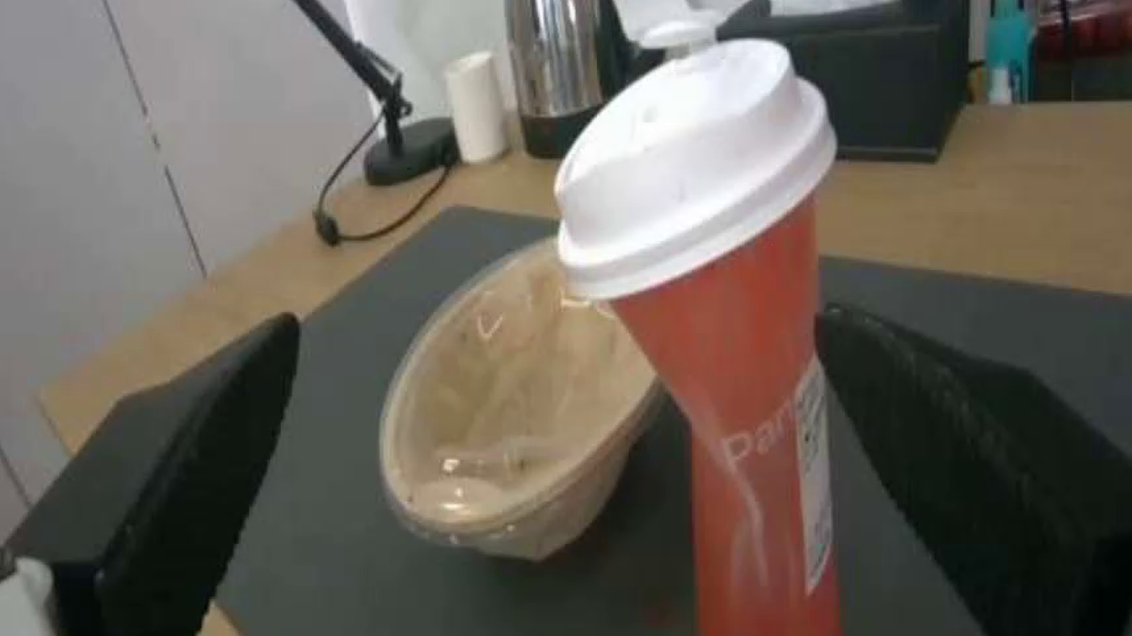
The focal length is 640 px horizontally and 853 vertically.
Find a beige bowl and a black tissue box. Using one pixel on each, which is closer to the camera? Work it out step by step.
Beige bowl: pixel (522, 395), depth ~ 40.2 cm
Black tissue box: pixel (886, 66), depth ~ 54.1 cm
Depths: 40.2 < 54.1
Answer: beige bowl
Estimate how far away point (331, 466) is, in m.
0.452
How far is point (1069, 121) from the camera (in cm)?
54.7
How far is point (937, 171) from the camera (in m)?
0.540
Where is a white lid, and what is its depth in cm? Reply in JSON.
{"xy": [701, 156], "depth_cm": 15.6}
